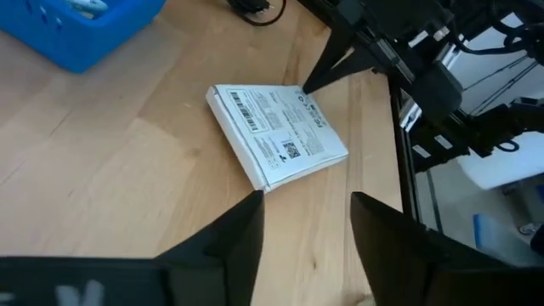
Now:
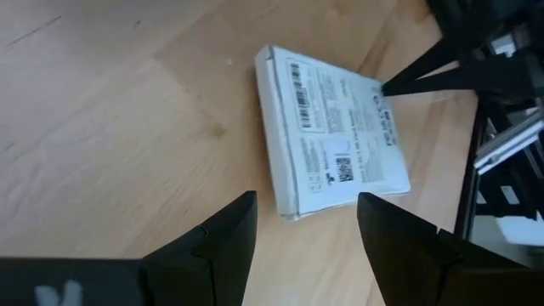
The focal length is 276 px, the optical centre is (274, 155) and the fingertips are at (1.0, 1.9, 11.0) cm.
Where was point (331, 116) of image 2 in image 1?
[270, 118]
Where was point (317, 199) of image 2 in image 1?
[278, 173]
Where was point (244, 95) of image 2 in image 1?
[206, 123]
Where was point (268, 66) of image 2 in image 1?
[216, 99]
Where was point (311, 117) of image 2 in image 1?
[256, 123]
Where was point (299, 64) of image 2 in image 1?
[236, 91]
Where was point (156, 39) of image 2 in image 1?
[135, 104]
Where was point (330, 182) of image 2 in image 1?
[283, 160]
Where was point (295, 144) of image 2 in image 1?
[251, 142]
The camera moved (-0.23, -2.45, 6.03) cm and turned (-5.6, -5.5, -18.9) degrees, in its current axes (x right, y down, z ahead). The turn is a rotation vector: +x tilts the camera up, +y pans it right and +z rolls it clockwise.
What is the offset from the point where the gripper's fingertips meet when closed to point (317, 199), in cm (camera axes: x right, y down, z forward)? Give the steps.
Match in image 1: (278, 173)
Lens distortion: small
Without the rotation = (278, 173) rotated by (5.6, 5.5, 18.9) degrees = (302, 151)
Shift in y = 151 - 199 = -48 px
Pixels from centre = 151 - 155 = -4 px
Depth = (focal length × move down - pixels from centre × move ahead) / shift = (276 × (-2.45) - (-4) × 6.03) / (-48) = (-676.2 - (-24.12)) / (-48) = -652.08 / (-48) = 13.6 cm
Right of the camera = (x - centre x) × depth / focal length = (317 - 274) × 13.6 / 276 = 2.1 cm
Down from the camera = (y - centre y) × depth / focal length = (199 - 155) × 13.6 / 276 = 2.2 cm
From the fingertips = (right, down, depth) - fingertips = (2.1, 2.2, 13.6) - (1.0, 1.9, 11.0) = (1.1, 0.3, 2.6) cm
If I closed now, would that point be between the fingertips? no
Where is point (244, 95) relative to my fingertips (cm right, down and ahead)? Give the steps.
Match in image 1: (206, 123)
Lens distortion: small
Without the rotation = (206, 123) rotated by (5.6, 5.5, 18.9) degrees = (250, 80)
Shift in y = 80 - 95 = -15 px
Pixels from centre = 80 - 155 = -75 px
Depth = (focal length × move down - pixels from centre × move ahead) / shift = (276 × (-2.45) - (-75) × 6.03) / (-15) = (-676.2 - (-452.25)) / (-15) = -223.95 / (-15) = 14.9 cm
Right of the camera = (x - centre x) × depth / focal length = (244 - 274) × 14.9 / 276 = -1.6 cm
Down from the camera = (y - centre y) × depth / focal length = (95 - 155) × 14.9 / 276 = -3.2 cm
From the fingertips = (right, down, depth) - fingertips = (-1.6, -3.2, 14.9) - (1.0, 1.9, 11.0) = (-2.6, -5.1, 3.9) cm
If I closed now, would that point be between the fingertips? no
